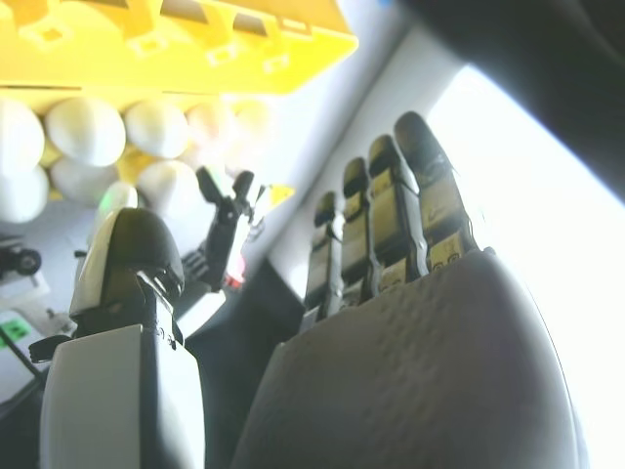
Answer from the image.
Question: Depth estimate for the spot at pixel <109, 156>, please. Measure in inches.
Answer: It's 7 inches away.

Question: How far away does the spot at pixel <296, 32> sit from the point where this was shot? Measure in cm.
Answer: 16 centimeters or so.

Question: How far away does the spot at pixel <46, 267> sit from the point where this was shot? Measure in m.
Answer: 0.26 meters or so.

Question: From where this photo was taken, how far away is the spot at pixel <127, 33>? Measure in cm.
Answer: Looks like 14 centimeters.

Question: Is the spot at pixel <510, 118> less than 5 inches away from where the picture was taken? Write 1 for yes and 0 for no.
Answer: 0

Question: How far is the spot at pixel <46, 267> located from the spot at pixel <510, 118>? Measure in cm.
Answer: ~44 centimeters

